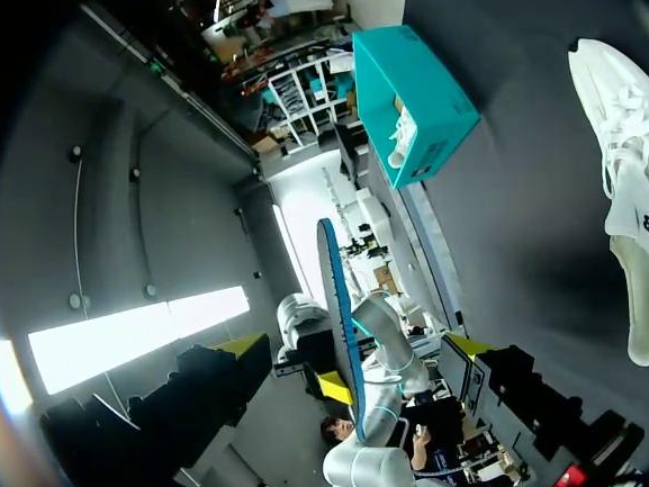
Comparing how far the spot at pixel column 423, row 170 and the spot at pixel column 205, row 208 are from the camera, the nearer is the spot at pixel column 423, row 170.
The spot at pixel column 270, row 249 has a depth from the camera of five hundred five centimetres.
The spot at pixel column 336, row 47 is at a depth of two hundred forty-four centimetres.
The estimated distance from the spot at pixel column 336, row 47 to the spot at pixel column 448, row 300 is three hundred thirty-four centimetres.
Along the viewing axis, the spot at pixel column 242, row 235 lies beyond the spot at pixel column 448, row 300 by three hundred sixty-eight centimetres.
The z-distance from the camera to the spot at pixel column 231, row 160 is four hundred twenty-six centimetres.
